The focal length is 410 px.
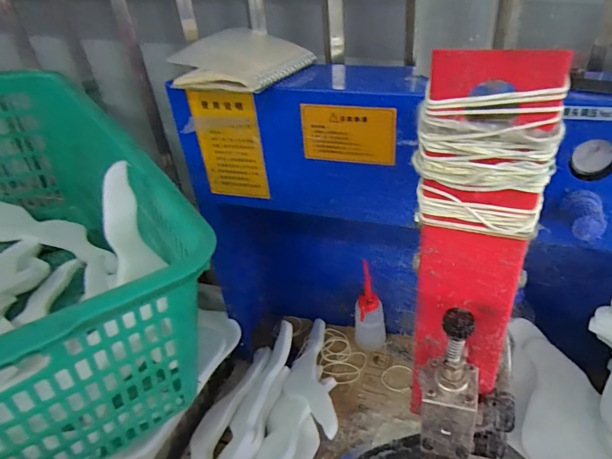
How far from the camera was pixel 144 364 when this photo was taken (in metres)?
0.39

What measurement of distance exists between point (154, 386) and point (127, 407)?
0.03 metres

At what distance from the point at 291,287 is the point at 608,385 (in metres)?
0.50

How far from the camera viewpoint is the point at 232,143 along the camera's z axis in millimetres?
481

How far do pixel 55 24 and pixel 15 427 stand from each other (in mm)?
562

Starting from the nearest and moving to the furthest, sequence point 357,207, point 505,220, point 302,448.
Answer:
point 505,220, point 357,207, point 302,448

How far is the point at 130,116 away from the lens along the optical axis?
0.79 meters

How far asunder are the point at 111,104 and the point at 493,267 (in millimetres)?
721

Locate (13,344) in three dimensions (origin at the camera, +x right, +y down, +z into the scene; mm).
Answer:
(-178, 70, 272)

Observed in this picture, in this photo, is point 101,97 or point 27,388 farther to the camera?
point 101,97

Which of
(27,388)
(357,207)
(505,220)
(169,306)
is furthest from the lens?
(357,207)

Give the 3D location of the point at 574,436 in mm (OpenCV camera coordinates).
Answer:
(320, 246, 454)

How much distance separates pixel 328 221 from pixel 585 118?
1.546ft

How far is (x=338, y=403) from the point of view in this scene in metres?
0.60

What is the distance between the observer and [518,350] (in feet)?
1.67

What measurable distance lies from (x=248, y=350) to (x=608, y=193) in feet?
1.92

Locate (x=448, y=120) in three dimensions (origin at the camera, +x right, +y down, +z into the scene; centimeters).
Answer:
(6.9, -5.2, 18.8)

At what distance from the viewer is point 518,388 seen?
0.50 meters

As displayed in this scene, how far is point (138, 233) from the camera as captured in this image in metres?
0.44

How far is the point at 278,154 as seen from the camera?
1.531 ft

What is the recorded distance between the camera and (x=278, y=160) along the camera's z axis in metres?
0.47

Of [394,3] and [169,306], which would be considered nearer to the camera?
[169,306]

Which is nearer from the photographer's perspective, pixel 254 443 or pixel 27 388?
pixel 27 388
